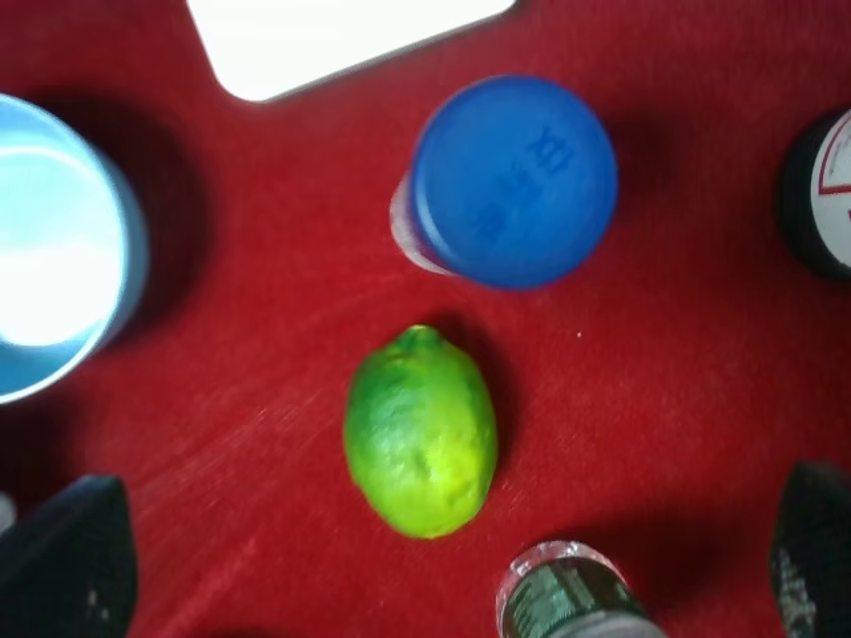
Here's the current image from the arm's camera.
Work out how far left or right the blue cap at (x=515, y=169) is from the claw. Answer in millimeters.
Something like 16 mm right.

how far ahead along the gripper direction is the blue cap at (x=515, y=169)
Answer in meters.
Close to 0.080 m.

